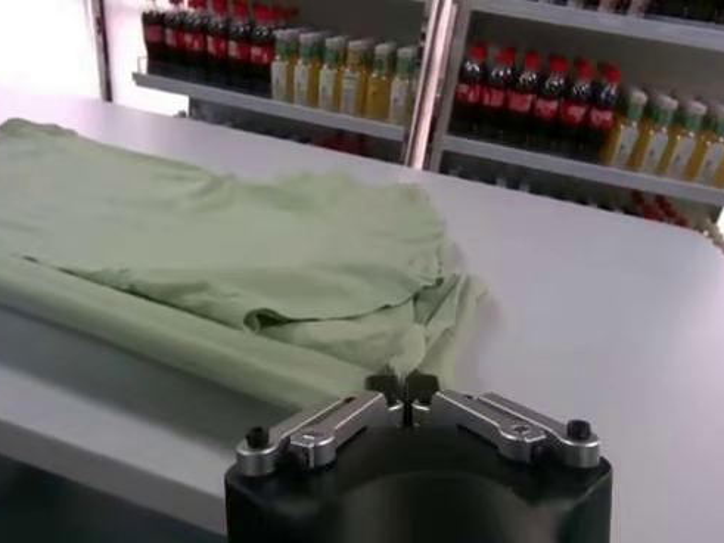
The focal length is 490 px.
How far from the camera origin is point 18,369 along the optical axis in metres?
0.267

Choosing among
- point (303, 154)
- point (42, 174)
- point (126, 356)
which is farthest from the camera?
point (303, 154)

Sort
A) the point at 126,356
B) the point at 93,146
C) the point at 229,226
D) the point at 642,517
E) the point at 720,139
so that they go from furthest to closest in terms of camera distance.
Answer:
the point at 720,139
the point at 93,146
the point at 229,226
the point at 126,356
the point at 642,517

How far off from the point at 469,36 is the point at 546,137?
1.460ft

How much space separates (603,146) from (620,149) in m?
0.048

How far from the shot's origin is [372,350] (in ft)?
0.934

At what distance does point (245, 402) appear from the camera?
0.266 meters

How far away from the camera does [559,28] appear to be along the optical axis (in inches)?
56.71

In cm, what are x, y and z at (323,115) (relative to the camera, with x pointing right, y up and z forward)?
(-10.7, 44.4, 141.3)

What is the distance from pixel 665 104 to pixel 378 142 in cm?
83.2

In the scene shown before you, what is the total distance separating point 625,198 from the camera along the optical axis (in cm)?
148.7

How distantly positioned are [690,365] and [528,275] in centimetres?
14.9

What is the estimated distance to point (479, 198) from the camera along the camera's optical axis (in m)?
0.624

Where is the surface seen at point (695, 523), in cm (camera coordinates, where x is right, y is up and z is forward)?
(16.3, -12.3, 22.7)

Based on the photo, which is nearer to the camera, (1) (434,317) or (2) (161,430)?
(2) (161,430)

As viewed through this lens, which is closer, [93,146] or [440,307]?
[440,307]

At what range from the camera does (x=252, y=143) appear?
0.709m

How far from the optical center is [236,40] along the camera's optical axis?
1434 millimetres

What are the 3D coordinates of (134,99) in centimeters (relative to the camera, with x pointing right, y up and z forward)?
(-104.6, 79.3, 232.6)

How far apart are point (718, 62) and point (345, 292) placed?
1.625m

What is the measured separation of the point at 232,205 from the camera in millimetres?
459

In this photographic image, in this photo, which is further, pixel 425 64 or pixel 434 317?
pixel 425 64

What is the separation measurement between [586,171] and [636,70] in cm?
46.3
